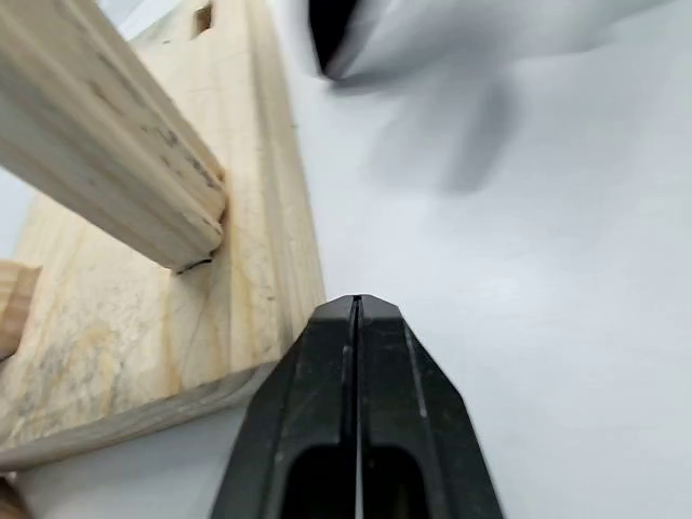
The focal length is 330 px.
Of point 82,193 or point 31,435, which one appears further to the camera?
point 31,435

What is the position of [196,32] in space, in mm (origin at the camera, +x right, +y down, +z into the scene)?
(-83, -132, 173)

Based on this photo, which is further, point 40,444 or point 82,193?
point 40,444

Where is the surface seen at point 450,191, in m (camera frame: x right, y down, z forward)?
(0.033, -0.030, 0.110)

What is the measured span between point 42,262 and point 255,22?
152 millimetres

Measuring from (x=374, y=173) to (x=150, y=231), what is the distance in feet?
0.252

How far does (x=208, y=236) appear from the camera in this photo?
9.2 cm

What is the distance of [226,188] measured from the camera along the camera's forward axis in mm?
103

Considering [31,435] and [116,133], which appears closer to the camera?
[116,133]

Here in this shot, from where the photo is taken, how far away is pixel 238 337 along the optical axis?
0.081 metres

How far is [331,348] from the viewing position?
0.070 metres

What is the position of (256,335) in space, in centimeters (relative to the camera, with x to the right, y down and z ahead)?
(-2.3, 1.3, 8.0)

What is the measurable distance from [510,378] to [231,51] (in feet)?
0.558

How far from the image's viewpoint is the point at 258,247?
0.298 feet

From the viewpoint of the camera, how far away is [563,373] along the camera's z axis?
8.1 cm

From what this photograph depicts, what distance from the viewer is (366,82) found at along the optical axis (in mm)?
146

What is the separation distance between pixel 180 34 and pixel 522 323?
0.739 ft

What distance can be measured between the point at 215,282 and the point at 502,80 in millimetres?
121

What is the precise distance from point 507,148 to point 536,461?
9.2cm

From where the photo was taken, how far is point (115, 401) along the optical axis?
8.9cm

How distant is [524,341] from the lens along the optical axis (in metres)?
0.086
